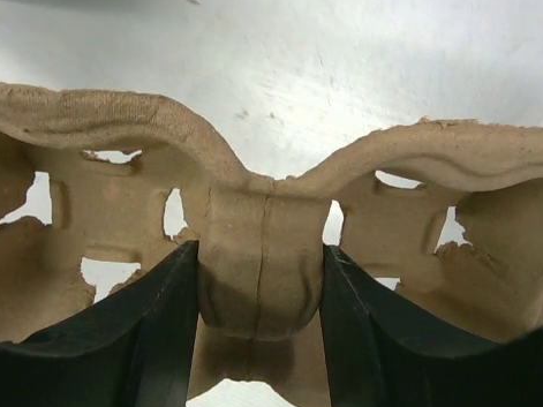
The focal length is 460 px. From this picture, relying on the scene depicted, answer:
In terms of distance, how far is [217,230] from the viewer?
0.405ft

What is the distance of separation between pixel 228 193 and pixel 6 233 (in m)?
0.087

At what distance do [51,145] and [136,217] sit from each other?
2.30 inches

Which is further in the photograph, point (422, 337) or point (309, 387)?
point (309, 387)

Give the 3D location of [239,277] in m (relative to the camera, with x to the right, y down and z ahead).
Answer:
(-0.009, 0.020, 0.126)

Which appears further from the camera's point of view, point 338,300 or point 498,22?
point 498,22

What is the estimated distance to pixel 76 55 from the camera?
0.429 metres

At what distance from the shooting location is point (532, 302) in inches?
5.77

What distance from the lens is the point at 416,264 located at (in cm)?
17.7

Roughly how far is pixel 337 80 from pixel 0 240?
0.281 metres

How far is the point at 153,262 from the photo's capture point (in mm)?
175

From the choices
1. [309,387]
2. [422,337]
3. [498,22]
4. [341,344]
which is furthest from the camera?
[498,22]

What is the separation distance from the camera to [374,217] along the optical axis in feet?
0.549

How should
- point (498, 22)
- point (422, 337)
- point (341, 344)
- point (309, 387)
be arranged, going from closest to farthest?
point (422, 337)
point (341, 344)
point (309, 387)
point (498, 22)

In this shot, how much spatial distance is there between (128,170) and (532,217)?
5.35 inches

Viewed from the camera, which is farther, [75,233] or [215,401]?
[215,401]

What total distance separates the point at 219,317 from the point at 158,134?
0.055 m

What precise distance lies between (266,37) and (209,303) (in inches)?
11.81

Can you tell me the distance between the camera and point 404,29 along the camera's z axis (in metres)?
0.349

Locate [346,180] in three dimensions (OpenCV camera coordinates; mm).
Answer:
(19, -6, 115)

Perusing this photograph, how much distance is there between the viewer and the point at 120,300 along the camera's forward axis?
0.094 m

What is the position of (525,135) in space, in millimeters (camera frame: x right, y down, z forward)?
(65, -17, 116)

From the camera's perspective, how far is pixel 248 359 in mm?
142
